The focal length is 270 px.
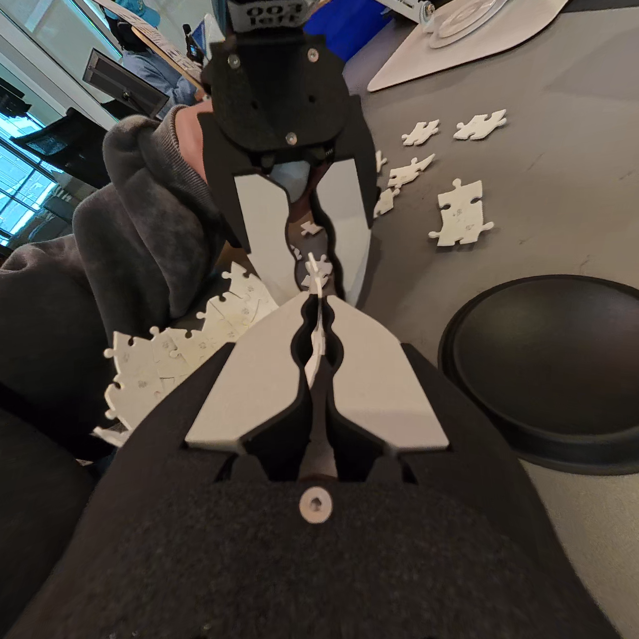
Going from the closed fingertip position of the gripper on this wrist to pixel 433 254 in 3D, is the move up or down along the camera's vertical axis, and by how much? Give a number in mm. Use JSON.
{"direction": "up", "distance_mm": 35}

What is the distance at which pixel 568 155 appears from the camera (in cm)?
16.7

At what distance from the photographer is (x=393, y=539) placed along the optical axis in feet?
0.148

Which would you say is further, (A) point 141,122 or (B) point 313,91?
(A) point 141,122

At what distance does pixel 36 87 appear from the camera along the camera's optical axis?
132.61 inches

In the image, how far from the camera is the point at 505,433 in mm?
113

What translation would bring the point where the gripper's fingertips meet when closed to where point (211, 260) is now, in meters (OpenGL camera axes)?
(-0.120, 0.056, -0.156)

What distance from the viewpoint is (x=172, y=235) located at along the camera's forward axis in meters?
0.254

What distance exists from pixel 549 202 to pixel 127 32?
90.32 inches

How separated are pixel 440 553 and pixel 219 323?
0.193 meters

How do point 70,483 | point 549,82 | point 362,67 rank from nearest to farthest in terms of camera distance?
1. point 549,82
2. point 70,483
3. point 362,67

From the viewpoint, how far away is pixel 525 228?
6.28 inches

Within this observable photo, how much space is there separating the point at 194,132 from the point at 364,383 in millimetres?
193

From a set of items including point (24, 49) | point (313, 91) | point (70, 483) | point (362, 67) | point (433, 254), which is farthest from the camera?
point (24, 49)

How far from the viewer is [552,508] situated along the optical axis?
0.099 m

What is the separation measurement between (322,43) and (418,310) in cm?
15.4

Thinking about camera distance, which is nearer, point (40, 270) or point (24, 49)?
point (40, 270)

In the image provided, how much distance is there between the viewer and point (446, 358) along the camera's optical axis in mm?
140

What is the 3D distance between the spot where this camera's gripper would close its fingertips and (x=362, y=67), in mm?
535

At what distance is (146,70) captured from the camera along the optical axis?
1.537 meters

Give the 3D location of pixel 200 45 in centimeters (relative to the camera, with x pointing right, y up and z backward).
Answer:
(-31.5, 72.3, -70.8)

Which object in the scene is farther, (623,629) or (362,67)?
(362,67)

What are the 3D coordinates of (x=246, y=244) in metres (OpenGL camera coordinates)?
(-0.041, 0.042, -0.150)

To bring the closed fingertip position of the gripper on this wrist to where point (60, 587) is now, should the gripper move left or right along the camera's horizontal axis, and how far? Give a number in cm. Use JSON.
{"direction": "left", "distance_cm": 4.0}

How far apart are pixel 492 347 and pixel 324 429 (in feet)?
0.339

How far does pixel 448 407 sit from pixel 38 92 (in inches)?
224.37

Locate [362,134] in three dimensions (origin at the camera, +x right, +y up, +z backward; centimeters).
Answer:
(2.5, 10.6, -15.4)
